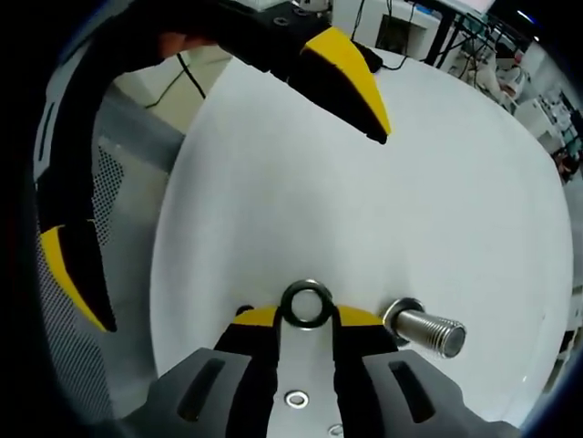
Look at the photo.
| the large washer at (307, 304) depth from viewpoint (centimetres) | 12.4 |
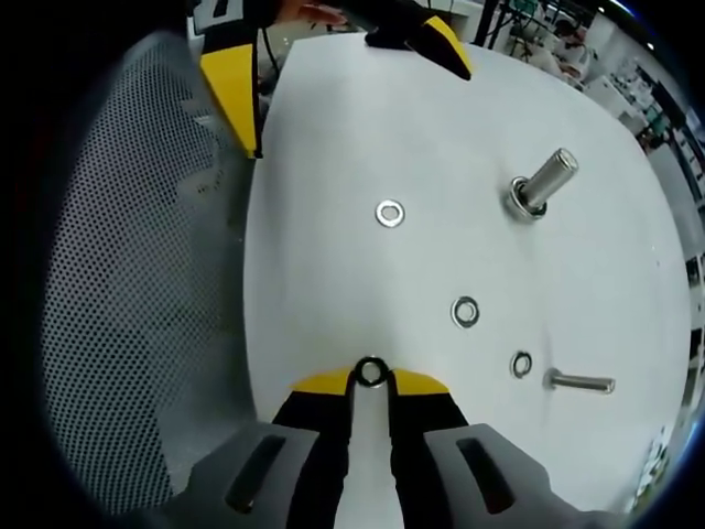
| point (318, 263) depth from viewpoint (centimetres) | 14.0 |
